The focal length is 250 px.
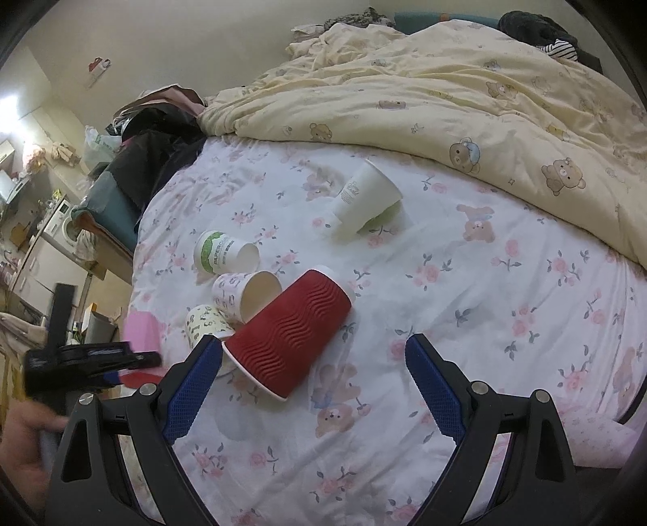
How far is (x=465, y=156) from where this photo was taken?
0.27 meters

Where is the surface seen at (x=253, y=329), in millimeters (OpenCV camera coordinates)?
(-55, 56, 221)

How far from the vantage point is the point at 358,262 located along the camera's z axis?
0.31 m

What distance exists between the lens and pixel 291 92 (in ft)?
1.81

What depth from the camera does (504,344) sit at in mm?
181

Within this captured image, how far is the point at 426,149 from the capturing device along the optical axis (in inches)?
12.47

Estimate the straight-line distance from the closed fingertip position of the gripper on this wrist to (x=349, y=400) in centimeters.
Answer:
13.2

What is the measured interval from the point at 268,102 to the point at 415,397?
0.72 meters

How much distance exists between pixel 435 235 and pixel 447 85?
1.250 ft

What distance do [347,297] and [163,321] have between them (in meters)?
0.32

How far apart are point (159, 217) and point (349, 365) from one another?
0.59m

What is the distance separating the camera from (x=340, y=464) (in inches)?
7.04

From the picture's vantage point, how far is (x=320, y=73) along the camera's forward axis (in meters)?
0.60

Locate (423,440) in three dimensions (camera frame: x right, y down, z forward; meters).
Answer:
(0.098, 0.152, 0.166)

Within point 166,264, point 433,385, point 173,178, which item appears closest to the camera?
point 433,385

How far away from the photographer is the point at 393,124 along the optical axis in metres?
0.34

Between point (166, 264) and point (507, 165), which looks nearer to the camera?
point (507, 165)

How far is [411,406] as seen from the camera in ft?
0.63

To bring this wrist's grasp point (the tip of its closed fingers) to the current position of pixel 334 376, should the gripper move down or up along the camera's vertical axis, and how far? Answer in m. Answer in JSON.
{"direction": "down", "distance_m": 0.073}

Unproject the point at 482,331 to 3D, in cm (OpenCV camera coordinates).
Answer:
(16.8, 6.2, 20.0)

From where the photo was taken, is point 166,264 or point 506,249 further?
point 166,264

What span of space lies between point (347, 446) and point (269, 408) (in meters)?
0.10

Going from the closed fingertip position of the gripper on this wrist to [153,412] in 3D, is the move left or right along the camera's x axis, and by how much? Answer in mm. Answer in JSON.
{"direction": "left", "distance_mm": 55}

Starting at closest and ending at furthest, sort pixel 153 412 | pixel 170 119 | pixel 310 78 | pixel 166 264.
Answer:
pixel 153 412
pixel 166 264
pixel 310 78
pixel 170 119

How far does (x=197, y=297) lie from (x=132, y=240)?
0.38 metres

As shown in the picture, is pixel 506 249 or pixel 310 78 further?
pixel 310 78

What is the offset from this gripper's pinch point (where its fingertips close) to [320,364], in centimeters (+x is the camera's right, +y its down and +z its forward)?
(0.7, 6.4, 12.0)
